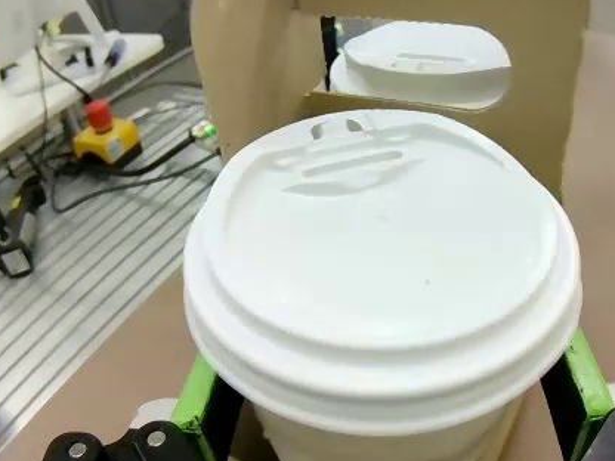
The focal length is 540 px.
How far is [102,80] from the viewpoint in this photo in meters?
0.844

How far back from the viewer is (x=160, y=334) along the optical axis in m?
0.330

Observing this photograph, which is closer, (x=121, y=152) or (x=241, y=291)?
(x=241, y=291)

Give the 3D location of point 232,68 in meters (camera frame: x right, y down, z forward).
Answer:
(-0.023, -0.049, 0.157)

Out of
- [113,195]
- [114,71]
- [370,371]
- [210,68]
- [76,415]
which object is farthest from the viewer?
[114,71]

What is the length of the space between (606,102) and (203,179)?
52.6 centimetres

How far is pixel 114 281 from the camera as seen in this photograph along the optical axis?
1.980 feet

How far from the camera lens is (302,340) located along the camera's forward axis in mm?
81

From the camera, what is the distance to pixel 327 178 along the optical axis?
0.352 ft

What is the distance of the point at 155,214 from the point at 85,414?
1.416ft

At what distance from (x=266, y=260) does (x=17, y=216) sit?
722 millimetres

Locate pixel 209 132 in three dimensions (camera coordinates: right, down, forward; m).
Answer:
(-0.135, -0.132, 0.718)

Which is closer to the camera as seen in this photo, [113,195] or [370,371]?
[370,371]

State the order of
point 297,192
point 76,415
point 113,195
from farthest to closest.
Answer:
1. point 113,195
2. point 76,415
3. point 297,192

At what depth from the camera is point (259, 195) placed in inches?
4.14

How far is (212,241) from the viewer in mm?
96

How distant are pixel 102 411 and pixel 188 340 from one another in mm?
70

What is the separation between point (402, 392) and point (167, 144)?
81.7cm

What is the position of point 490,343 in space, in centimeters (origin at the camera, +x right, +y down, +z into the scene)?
(2.8, 1.8, 7.9)

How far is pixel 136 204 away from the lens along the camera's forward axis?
72.0 centimetres

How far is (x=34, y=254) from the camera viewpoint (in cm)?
66.3

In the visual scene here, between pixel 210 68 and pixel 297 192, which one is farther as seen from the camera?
pixel 210 68

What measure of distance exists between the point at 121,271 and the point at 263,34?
0.507 meters
